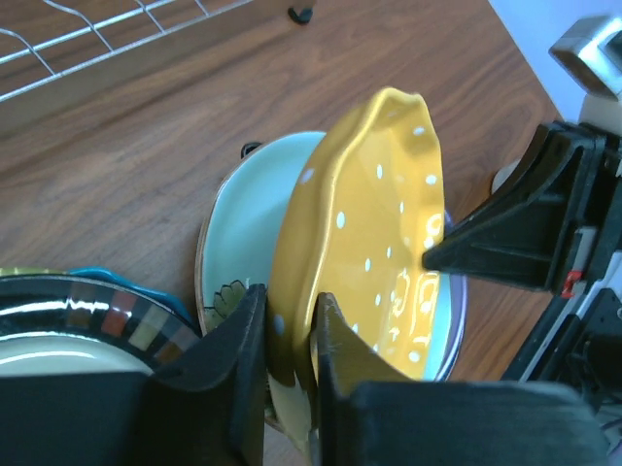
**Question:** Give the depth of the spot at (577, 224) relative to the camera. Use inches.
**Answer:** 8.8 inches

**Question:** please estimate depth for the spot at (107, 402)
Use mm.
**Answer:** 36 millimeters

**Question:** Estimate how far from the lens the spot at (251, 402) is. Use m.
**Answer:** 0.097 meters

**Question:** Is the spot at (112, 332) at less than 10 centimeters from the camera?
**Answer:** Nope

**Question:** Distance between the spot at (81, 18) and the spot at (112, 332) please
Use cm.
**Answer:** 23.5 centimeters

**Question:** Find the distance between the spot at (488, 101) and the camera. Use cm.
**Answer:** 46.3 centimeters

